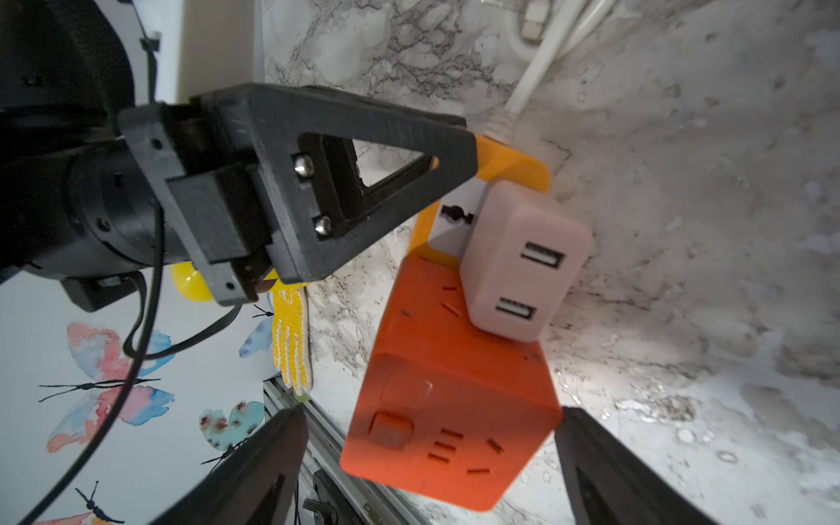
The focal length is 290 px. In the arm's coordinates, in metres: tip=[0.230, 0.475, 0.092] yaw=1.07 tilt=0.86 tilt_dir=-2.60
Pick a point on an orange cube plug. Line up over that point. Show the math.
Orange cube plug: at (449, 399)
Where the gripper would land: (424, 428)
Gap right in the picture ≈ 0.012 m
Gap up in the picture ≈ 0.013 m
Picture right, in the arm's axes = (cos(yaw), sin(yaw)) = (cos(1.07), sin(1.07)) = (0.480, 0.877)
Picture up, in the arm's axes = (-sin(yaw), cos(yaw)) = (-0.877, 0.480)
Move = gap right * picture right + gap up * picture up = 0.012 * (0.480, 0.877) + 0.013 * (-0.877, 0.480) = (-0.006, 0.017) m
Goal = tip + move = (0.230, 0.475) + (-0.006, 0.017) = (0.224, 0.492) m
Distance to move = sqrt((-0.006)^2 + 0.017^2) = 0.018 m
Lined up before the move (within 0.02 m)? 0.018 < 0.02, so yes
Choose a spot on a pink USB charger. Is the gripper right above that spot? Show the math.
Pink USB charger: at (522, 264)
Where the gripper would land: (424, 428)
Gap right in the picture ≈ 0.024 m
Gap up in the picture ≈ 0.051 m
Picture right, in the arm's axes = (cos(yaw), sin(yaw)) = (cos(1.07), sin(1.07)) = (0.480, 0.877)
Picture up, in the arm's axes = (-sin(yaw), cos(yaw)) = (-0.877, 0.480)
Move = gap right * picture right + gap up * picture up = 0.024 * (0.480, 0.877) + 0.051 * (-0.877, 0.480) = (-0.033, 0.046) m
Goal = tip + move = (0.230, 0.475) + (-0.033, 0.046) = (0.197, 0.521) m
Distance to move = sqrt((-0.033)^2 + 0.046^2) = 0.057 m
Lined up (within 0.02 m)? 0.057 >= 0.02, so no
